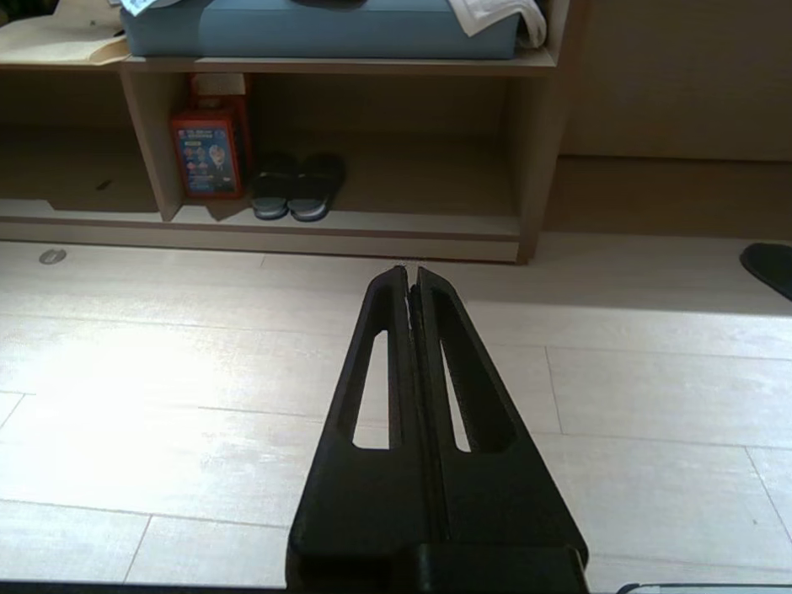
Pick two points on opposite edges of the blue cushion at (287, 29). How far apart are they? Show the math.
Real size ≈ 69.6 cm
Opposite edges: (125, 29), (516, 29)
Size in pixels = 516 - 125 = 391 px
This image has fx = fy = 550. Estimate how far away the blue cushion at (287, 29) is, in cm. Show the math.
Distance from the camera = focal length × real size / size in pixels = 550 × 69.6 / 391 = 97.9 cm
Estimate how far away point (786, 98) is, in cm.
141.7
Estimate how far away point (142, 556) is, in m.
0.755
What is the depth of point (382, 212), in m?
1.262
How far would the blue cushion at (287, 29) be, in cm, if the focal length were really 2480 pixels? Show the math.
Distance from the camera = focal length × real size / size in pixels = 2480 × 69.6 / 391 = 441.5 cm
